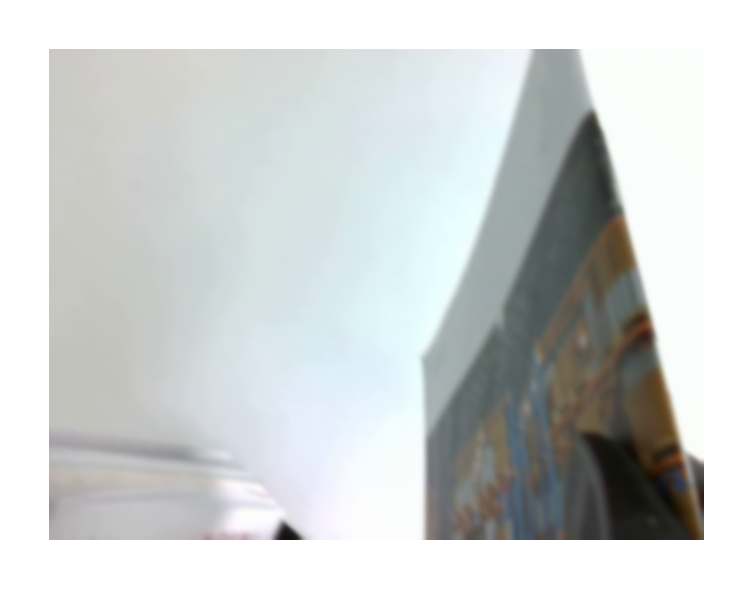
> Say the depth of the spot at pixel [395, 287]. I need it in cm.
I'd estimate 46.5 cm.
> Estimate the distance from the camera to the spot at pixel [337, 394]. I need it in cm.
It's roughly 50.0 cm from the lens.
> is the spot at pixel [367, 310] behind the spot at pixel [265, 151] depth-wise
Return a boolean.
true
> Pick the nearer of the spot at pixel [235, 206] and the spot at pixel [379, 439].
The spot at pixel [235, 206] is closest.
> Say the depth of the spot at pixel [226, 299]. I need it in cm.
I'd estimate 44.0 cm.
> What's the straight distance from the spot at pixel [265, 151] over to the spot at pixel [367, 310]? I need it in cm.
I get 14.3 cm.
